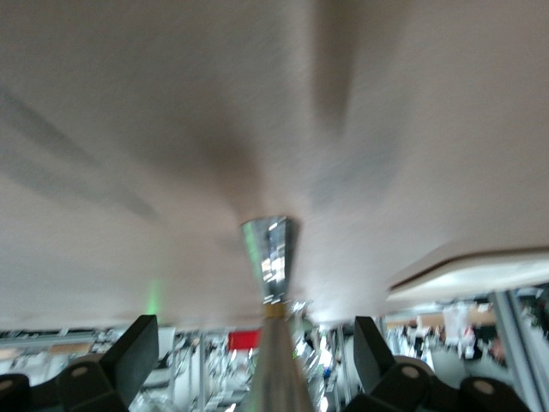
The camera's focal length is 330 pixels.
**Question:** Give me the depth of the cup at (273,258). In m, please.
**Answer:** About 0.203 meters.

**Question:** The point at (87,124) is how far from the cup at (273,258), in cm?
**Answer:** About 12.8 centimeters.

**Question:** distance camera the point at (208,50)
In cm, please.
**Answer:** About 8.1 centimeters.

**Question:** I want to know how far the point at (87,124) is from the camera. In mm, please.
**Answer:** About 104 millimeters.

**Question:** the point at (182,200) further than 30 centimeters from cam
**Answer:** No.

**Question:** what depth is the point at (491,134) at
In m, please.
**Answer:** About 0.126 meters.

